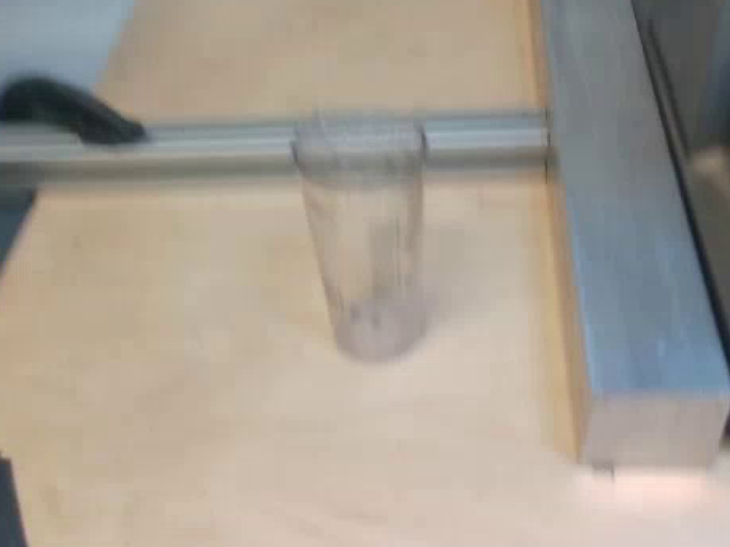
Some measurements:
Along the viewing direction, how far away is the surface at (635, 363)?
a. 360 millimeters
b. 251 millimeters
a
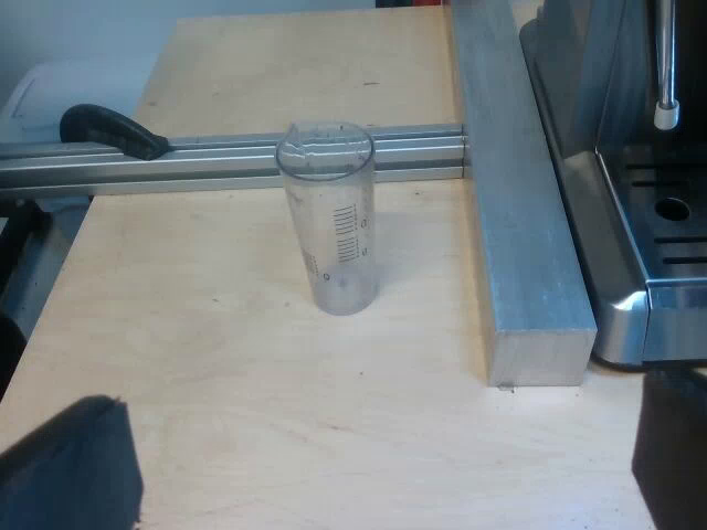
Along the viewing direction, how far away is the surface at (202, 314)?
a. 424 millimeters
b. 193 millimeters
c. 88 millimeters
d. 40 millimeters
a
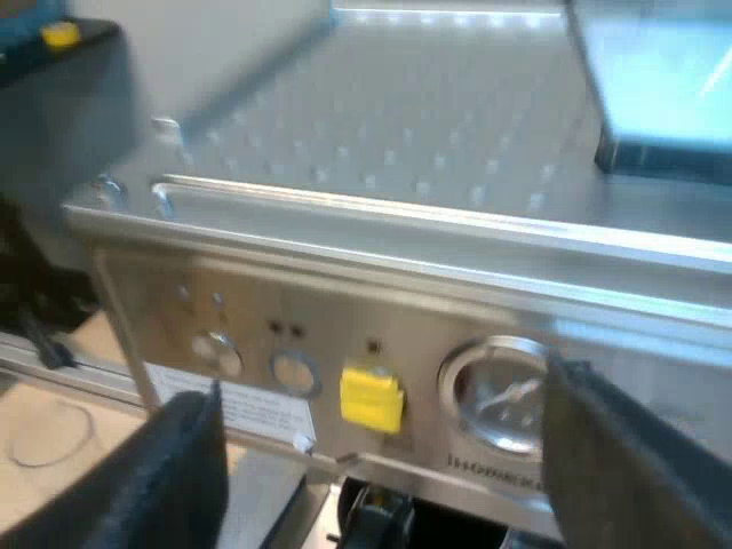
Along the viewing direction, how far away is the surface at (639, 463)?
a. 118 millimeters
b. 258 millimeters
a
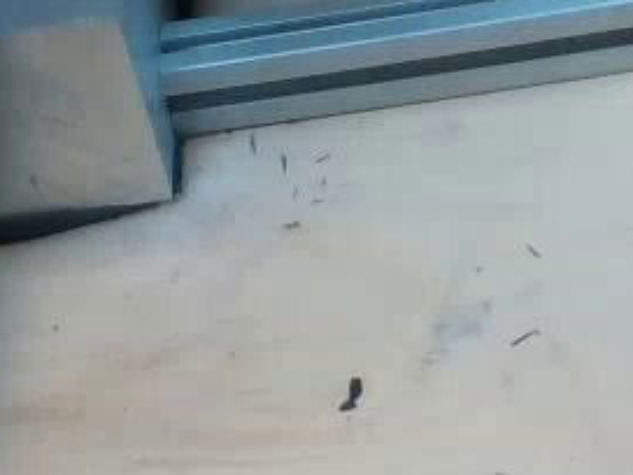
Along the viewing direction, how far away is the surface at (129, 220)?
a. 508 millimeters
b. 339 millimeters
a
